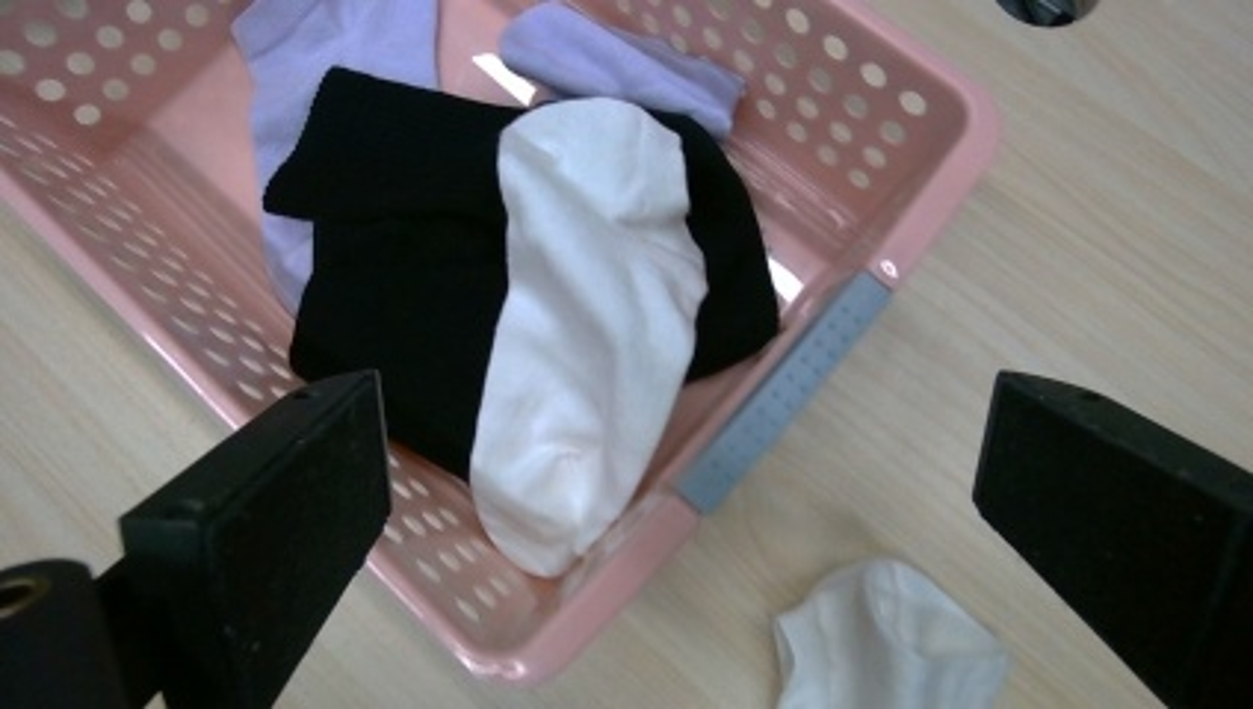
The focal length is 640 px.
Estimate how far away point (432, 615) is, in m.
0.160
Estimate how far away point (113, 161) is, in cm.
27.5
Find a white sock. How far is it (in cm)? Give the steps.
Pixel: (592, 347)
Edges: (571, 559), (612, 100)
Size in the image = √((612 − 571)² + (559 − 100)²) = 461 px
Real size ≈ 16.4 cm
Depth = focal length × real size ÷ size in the image = 640 × 16.4 ÷ 461 = 22.8 cm
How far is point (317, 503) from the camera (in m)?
0.074
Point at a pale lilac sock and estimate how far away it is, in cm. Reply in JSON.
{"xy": [589, 60], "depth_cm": 25.2}
